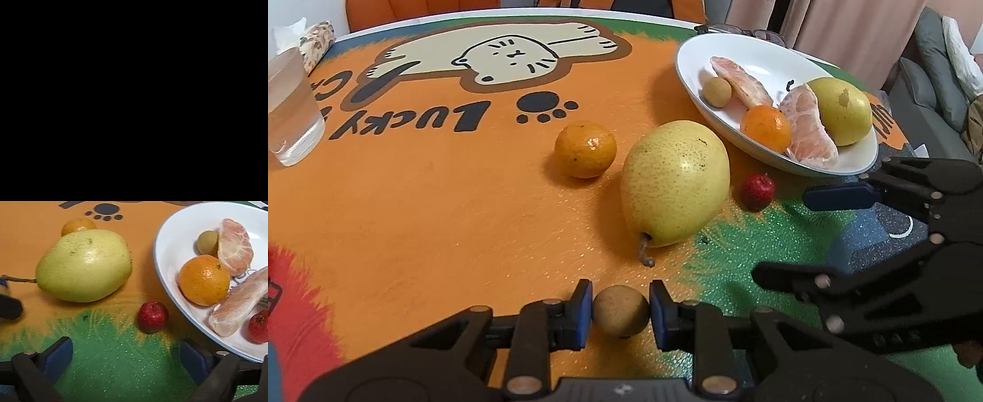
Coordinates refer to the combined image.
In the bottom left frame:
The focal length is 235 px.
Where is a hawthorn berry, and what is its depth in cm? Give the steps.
Position in the image: (152, 316)
Opposite edges: (146, 333), (158, 302)
Span in pixels = √((158 - 146)² + (333 - 302)²) = 33 px
True span ≈ 2.6 cm
Distance from the camera = focal length × true span / span in pixels = 235 × 2.6 / 33 = 18.5 cm
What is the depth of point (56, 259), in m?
0.173
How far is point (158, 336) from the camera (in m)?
0.183
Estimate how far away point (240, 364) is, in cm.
8.4
